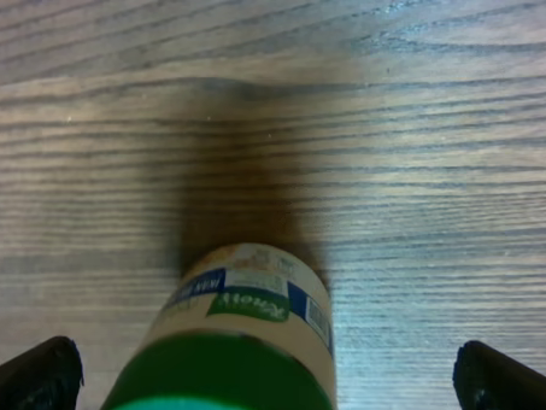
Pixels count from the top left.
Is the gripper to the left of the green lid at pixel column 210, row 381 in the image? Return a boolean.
false
